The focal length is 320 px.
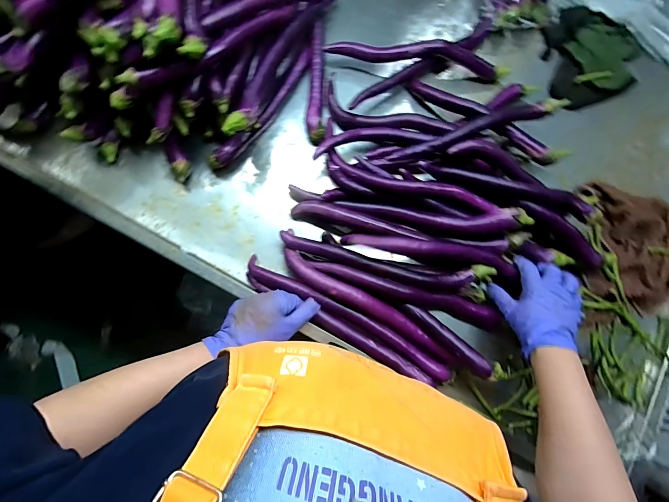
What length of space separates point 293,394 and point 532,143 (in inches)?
23.28

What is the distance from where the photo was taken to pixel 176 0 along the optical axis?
1.341 ft

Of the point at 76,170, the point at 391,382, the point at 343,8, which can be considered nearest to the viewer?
the point at 391,382

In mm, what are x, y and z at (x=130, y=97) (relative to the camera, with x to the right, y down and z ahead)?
(-290, -219, 462)

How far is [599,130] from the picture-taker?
69.0 cm

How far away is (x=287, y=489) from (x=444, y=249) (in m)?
0.368

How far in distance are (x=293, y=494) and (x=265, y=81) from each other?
537 mm

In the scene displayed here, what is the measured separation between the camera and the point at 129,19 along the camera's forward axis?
1.361 feet

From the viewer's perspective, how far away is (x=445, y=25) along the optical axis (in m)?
0.690

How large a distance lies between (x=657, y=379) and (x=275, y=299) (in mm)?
659

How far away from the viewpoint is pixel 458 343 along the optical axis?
0.478 metres

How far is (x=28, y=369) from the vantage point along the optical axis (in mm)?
1408

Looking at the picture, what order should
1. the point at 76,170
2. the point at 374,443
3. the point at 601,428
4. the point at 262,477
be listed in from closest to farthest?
the point at 262,477
the point at 374,443
the point at 601,428
the point at 76,170

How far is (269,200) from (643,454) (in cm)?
72.3

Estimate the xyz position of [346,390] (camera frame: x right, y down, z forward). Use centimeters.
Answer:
(0.9, 9.5, 22.2)

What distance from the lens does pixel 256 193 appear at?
1.867ft

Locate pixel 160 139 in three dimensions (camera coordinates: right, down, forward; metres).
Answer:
(-0.266, -0.170, 0.497)

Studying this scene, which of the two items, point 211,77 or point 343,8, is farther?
point 343,8

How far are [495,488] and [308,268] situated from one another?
355 mm

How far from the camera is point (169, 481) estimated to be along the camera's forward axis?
0.155 metres

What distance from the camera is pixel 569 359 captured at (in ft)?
1.274

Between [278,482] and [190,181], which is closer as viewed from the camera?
[278,482]

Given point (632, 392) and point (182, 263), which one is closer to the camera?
point (182, 263)
